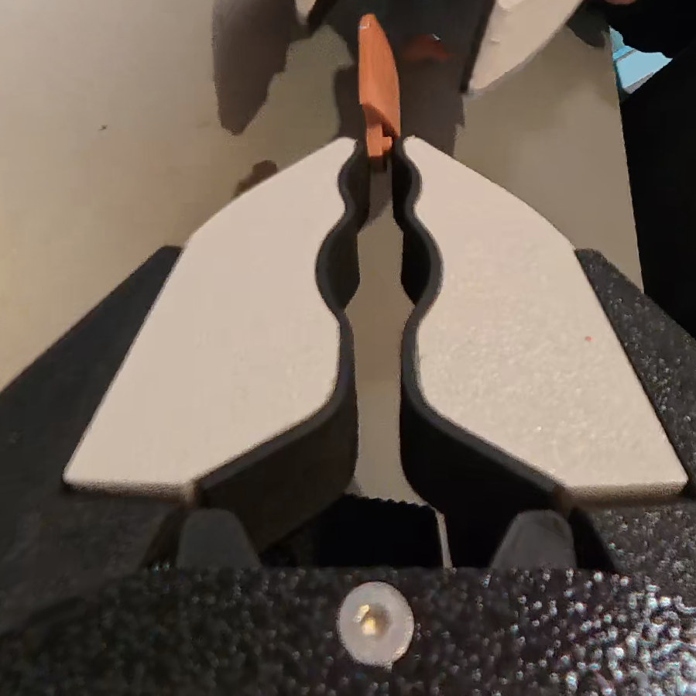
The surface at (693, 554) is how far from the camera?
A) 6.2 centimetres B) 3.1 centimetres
A)

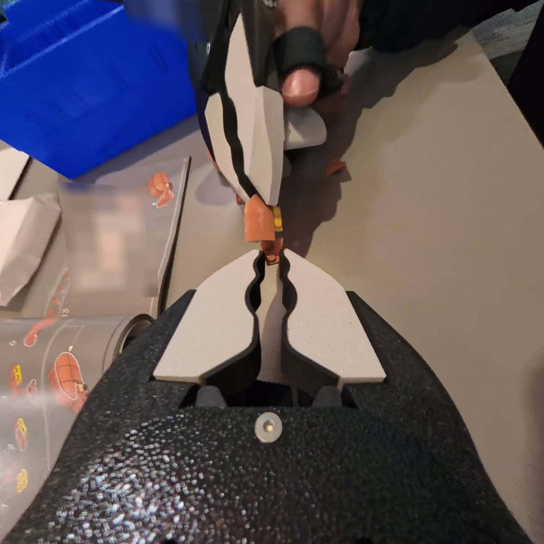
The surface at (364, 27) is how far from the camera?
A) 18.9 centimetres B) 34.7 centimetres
A)

